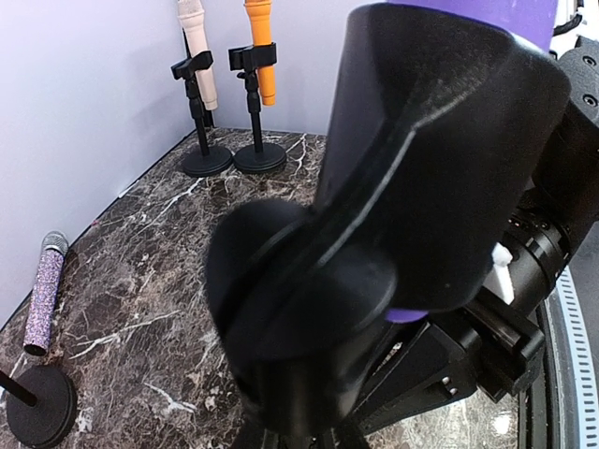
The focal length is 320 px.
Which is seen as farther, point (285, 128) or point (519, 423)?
point (285, 128)

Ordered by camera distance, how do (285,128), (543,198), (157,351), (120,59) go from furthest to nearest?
(285,128) > (120,59) > (157,351) > (543,198)

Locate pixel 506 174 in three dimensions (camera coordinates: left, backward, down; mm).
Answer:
(-41, -51, -10)

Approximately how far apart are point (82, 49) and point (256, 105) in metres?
0.357

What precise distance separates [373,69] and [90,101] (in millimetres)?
626

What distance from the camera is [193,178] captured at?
0.623 metres

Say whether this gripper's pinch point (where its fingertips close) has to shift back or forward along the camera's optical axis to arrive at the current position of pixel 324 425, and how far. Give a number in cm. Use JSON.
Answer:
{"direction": "back", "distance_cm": 3.1}

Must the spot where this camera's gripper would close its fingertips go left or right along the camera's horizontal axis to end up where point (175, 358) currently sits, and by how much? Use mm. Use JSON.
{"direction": "left", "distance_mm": 137}

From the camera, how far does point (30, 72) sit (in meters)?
0.355

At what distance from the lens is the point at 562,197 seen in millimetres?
110

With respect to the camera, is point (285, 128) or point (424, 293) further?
point (285, 128)

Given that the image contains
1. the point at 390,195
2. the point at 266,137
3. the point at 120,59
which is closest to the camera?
the point at 390,195

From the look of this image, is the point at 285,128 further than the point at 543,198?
Yes

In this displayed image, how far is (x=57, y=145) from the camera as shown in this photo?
44.7cm

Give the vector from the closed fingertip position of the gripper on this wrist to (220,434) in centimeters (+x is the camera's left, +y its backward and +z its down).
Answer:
(7.4, -17.6, 15.4)

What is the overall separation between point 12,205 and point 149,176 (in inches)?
12.09

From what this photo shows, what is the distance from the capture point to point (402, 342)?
136 mm

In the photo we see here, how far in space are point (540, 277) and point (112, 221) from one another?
2.010 ft

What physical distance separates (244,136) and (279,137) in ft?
0.287

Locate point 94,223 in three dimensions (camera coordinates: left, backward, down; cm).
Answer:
(37.6, -53.6, -0.5)

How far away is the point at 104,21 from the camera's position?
0.461 meters

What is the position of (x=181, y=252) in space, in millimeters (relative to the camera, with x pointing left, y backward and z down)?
(167, -465, 40)

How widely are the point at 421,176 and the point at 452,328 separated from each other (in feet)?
0.317

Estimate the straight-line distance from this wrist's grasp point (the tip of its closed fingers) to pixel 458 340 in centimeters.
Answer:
6.8

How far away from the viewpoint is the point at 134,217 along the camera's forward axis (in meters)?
0.538

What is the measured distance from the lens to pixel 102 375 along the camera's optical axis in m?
0.312

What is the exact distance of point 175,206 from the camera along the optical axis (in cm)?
55.3
